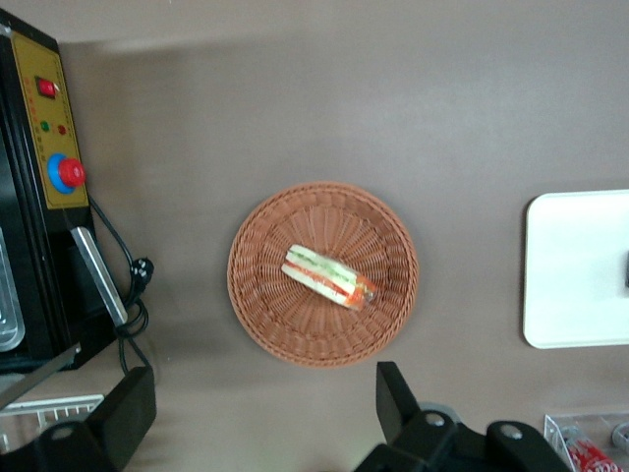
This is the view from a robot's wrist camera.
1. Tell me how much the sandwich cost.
I can't tell the sandwich's price from the photo.
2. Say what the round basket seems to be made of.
Woven wicker or a wicker-like material.
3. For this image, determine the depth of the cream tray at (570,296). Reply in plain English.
0.646 m.
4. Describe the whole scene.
A round woven basket holding a wrapped sandwich sits in the middle of a plain grey-beige surface. To the left is a black machine with a yellow control panel and a coiled black cable, and to the right is a white rectangular tray or board. Black gripper parts show along the bottom, with a clear container holding a red item in the lower right corner.
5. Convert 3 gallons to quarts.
12 quarts.
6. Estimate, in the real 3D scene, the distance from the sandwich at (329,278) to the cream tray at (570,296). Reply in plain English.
approx 0.431 m
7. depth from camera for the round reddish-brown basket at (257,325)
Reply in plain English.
The depth is 0.606 m.
